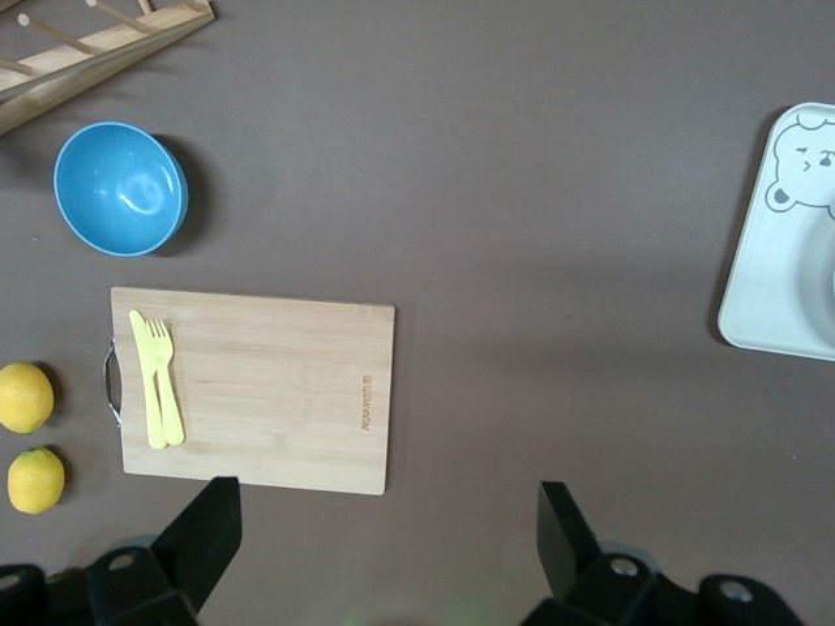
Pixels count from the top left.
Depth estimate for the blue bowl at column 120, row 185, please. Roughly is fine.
55 cm

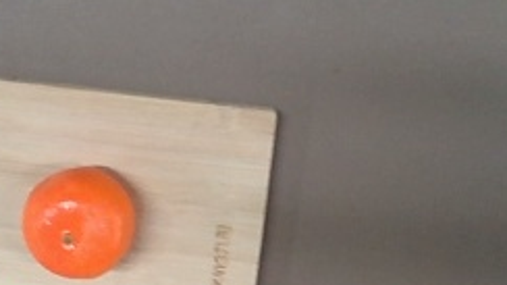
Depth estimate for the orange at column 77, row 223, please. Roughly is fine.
52 cm

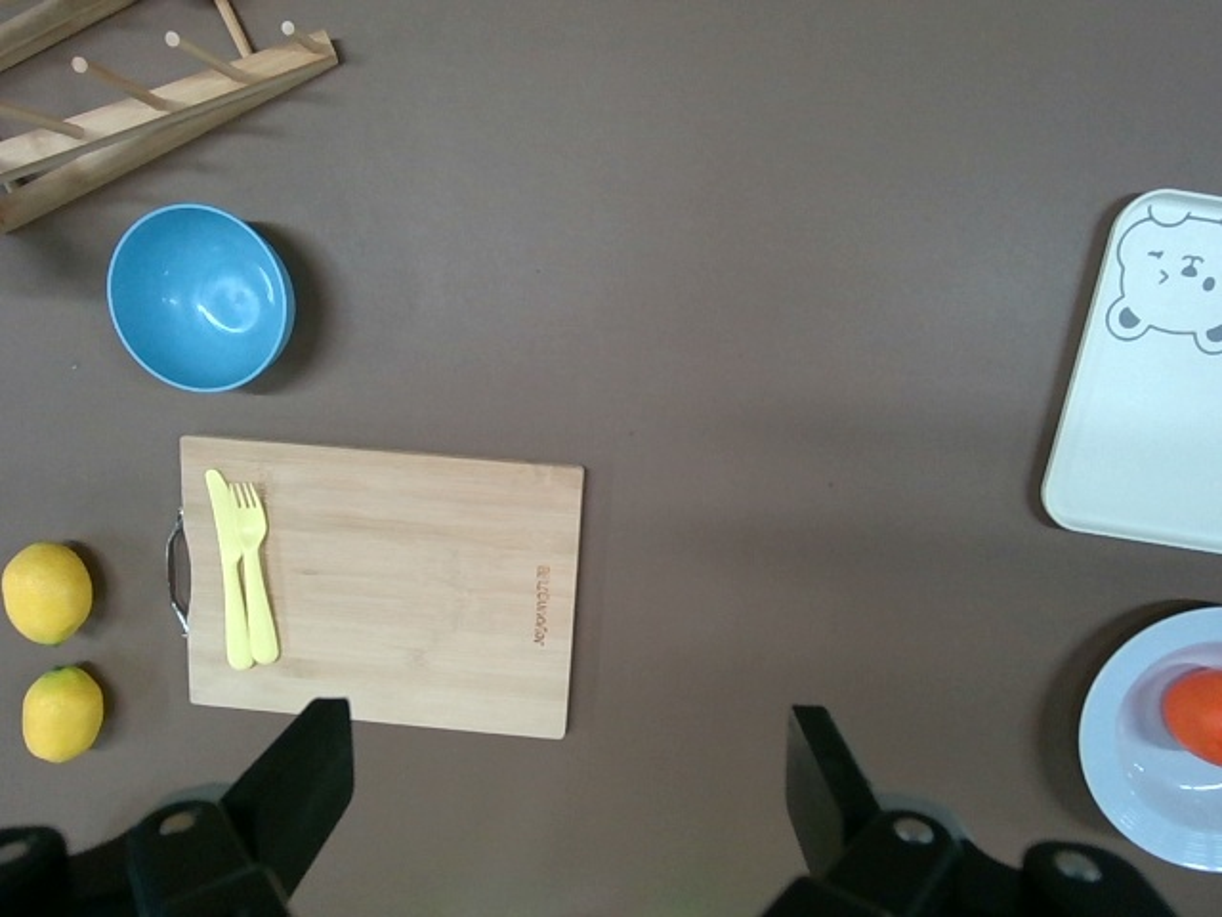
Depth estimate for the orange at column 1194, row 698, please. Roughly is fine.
60 cm

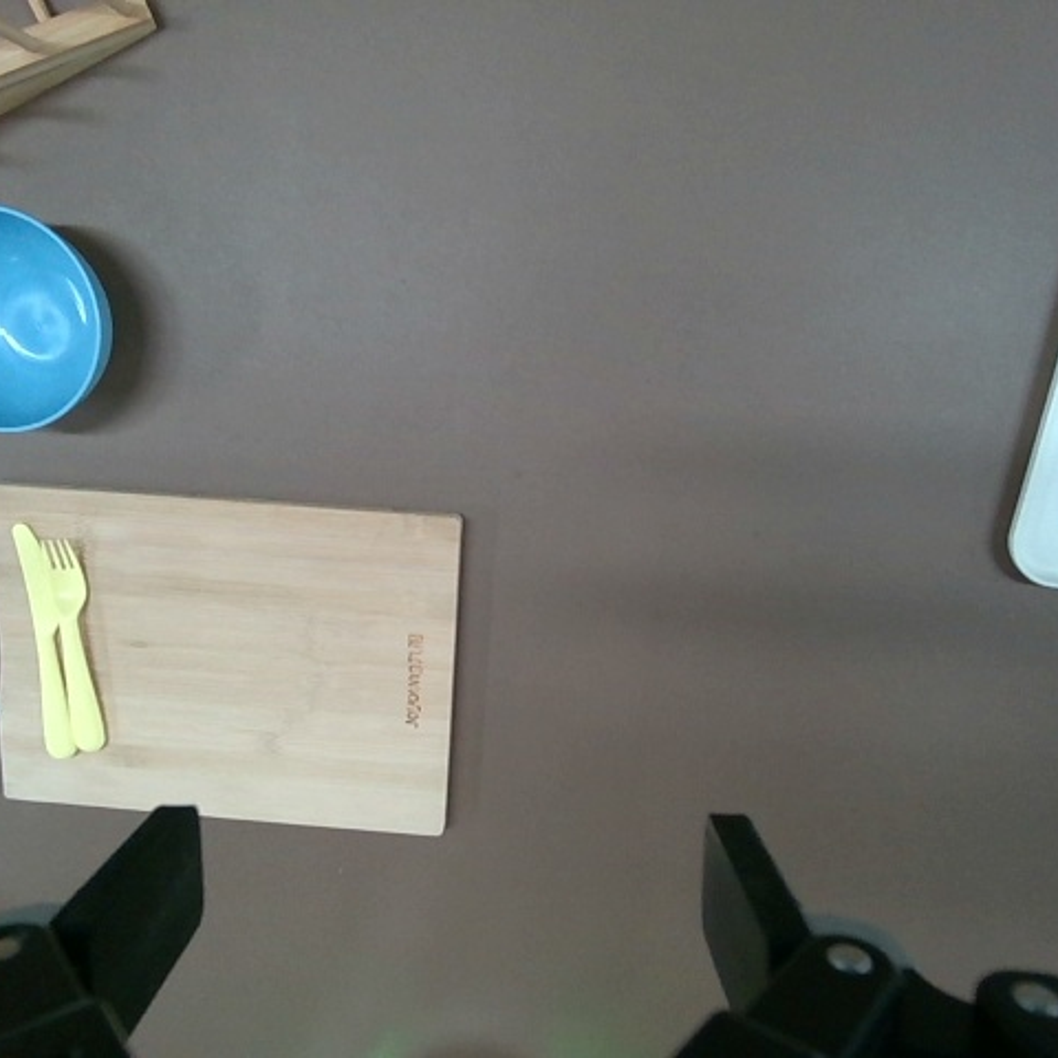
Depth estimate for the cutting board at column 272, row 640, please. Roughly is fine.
60 cm

